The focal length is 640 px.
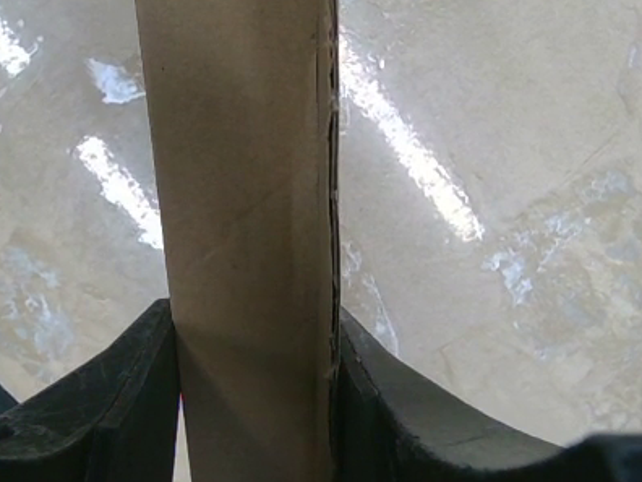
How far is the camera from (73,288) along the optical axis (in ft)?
0.95

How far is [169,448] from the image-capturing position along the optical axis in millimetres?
114

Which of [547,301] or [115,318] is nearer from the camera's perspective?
[115,318]

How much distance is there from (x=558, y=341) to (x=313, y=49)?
0.26 metres

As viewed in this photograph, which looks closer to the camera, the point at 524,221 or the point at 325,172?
the point at 325,172

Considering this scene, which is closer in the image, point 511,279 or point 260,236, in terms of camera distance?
point 260,236

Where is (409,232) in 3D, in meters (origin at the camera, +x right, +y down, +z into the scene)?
(0.040, -0.004, 0.301)

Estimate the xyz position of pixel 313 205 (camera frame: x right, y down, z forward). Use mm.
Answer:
(-2, -6, 116)

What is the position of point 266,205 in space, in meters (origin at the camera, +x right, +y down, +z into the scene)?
(-0.010, -0.006, 0.116)

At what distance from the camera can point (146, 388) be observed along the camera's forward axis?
9.2cm

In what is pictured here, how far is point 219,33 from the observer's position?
103 mm

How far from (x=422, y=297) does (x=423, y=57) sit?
110mm

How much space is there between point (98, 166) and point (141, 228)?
0.111 feet

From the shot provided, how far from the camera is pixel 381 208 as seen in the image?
0.30 metres

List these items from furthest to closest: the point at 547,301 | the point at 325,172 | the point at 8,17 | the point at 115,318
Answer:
the point at 547,301
the point at 115,318
the point at 8,17
the point at 325,172

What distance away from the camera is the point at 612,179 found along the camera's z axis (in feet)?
1.00

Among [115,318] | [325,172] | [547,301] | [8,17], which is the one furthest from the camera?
[547,301]

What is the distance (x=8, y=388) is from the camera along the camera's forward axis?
29.8 cm

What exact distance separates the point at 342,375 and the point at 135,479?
0.125ft

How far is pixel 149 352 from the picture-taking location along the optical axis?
0.10 meters

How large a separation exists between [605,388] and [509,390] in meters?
0.05

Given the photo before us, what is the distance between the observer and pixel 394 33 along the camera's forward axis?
276 millimetres

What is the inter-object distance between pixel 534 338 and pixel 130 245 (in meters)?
0.20
